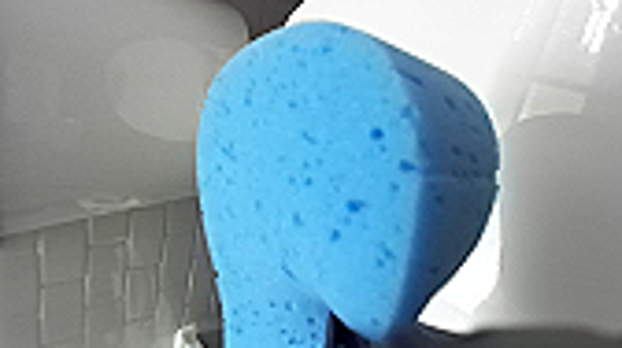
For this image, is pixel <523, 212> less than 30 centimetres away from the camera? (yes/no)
Yes.

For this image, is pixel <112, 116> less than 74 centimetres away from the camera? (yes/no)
Yes.

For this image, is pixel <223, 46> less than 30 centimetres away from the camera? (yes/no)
No.

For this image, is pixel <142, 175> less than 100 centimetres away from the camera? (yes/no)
Yes.

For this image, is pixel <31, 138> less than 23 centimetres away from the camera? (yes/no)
No.

